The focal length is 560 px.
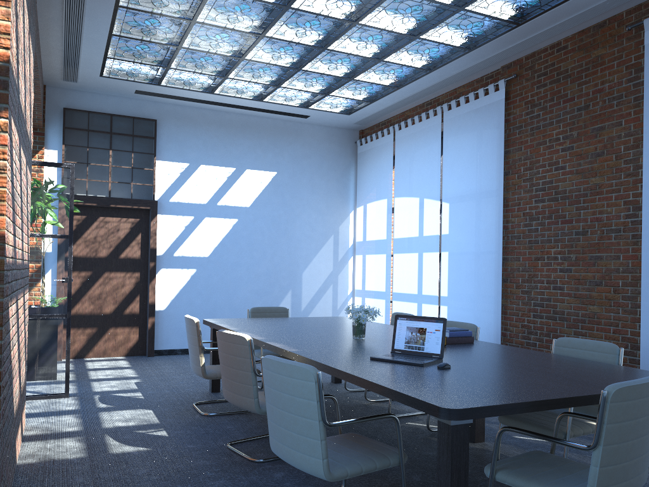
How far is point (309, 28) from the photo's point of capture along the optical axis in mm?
6109

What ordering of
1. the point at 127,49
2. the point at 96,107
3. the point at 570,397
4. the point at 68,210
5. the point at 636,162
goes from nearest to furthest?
the point at 570,397 < the point at 636,162 < the point at 68,210 < the point at 127,49 < the point at 96,107

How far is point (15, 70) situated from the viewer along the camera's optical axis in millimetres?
3011

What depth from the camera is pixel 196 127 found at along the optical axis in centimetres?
912

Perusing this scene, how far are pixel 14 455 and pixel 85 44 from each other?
491 centimetres

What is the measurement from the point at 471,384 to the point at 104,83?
7.19 metres

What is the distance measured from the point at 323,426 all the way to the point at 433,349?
1.23 metres

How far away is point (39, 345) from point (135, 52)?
365 cm

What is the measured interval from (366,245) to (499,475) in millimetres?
7250

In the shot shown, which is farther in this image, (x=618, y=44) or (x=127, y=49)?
(x=127, y=49)

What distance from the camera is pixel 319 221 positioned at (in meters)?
10.1

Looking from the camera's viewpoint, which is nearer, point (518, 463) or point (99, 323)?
point (518, 463)

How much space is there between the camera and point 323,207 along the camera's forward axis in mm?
10094

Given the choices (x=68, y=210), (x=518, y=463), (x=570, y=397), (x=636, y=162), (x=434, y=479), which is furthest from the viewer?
(x=68, y=210)

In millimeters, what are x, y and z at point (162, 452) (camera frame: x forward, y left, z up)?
(4209, 1214, -1397)

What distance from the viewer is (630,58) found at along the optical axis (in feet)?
17.9

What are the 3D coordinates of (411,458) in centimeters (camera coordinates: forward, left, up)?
(418, -64, -143)

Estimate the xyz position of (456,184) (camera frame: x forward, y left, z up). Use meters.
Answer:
(7.70, -1.80, 1.12)

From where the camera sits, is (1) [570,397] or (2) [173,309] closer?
(1) [570,397]

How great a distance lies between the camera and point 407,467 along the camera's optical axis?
13.1 feet

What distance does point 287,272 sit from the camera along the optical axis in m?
9.80

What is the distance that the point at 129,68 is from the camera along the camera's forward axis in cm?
742

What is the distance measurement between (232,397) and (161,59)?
4.80 metres
